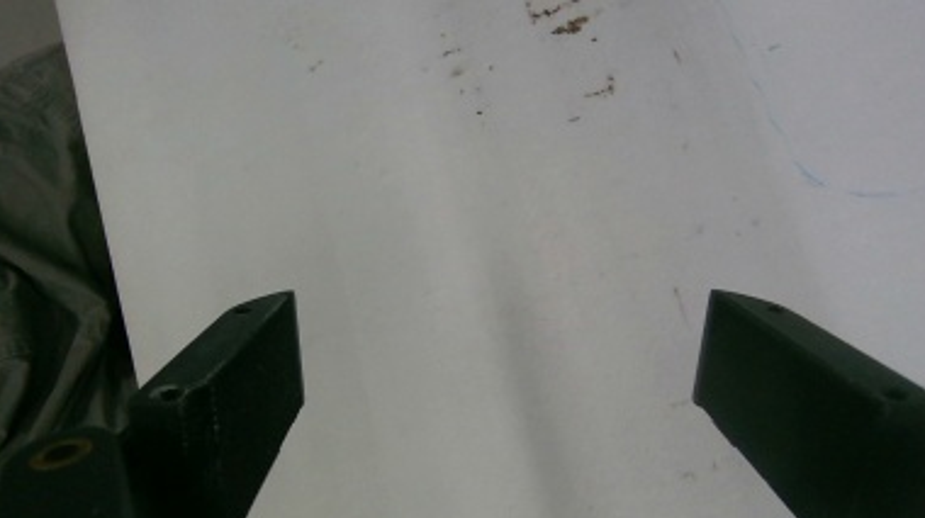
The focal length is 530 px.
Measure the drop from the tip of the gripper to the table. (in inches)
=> I'd estimate 4.2 in.
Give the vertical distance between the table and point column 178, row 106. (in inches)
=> It's 0.0 in up.
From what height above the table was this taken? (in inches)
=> The camera is at 8.6 in.
